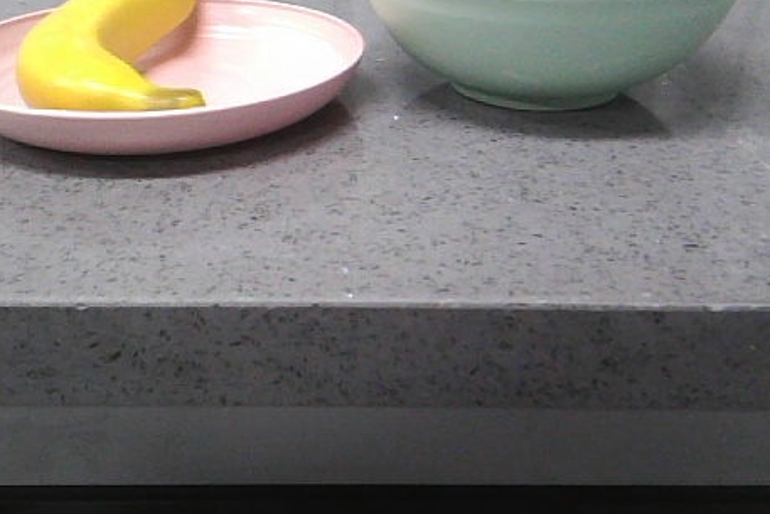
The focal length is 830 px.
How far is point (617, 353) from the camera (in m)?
0.26
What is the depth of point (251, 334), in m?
0.26
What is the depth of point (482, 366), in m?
0.26
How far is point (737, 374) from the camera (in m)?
0.26
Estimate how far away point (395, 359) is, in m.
0.26
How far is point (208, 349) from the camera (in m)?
0.26
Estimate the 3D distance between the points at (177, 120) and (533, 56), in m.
0.15
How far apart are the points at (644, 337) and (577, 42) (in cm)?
13.1
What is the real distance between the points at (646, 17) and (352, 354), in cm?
18.3
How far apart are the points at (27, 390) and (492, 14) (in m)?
0.22
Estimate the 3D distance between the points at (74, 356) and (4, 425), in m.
0.06
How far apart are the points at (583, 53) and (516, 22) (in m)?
0.03
